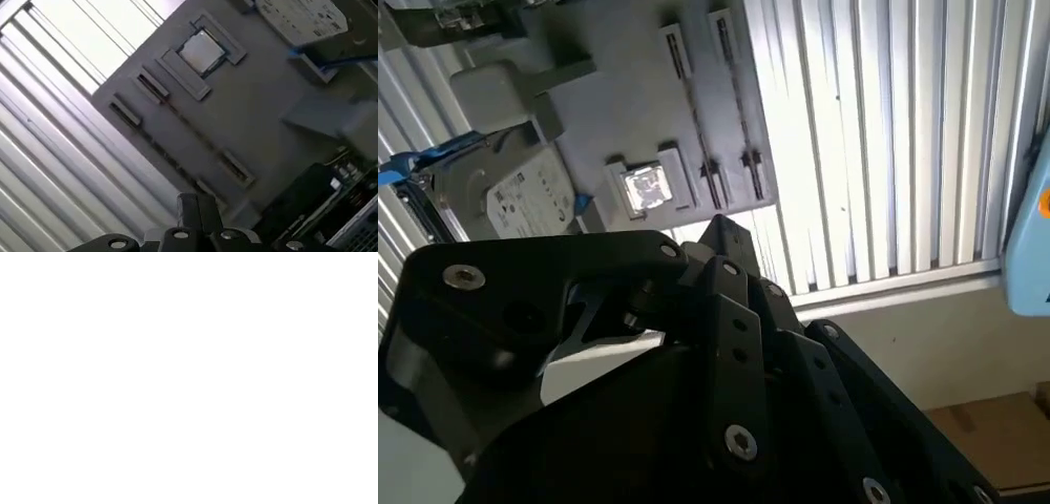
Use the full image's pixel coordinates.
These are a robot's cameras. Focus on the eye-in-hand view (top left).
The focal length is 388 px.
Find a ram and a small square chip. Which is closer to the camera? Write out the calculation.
Ram: pixel (332, 185), depth ≈ 29.9 cm
Small square chip: pixel (198, 52), depth ≈ 35.7 cm
Compare the depths: 29.9 < 35.7
Closer to the camera: ram
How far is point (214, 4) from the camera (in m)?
0.364
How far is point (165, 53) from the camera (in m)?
0.354
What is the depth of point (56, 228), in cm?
37.2
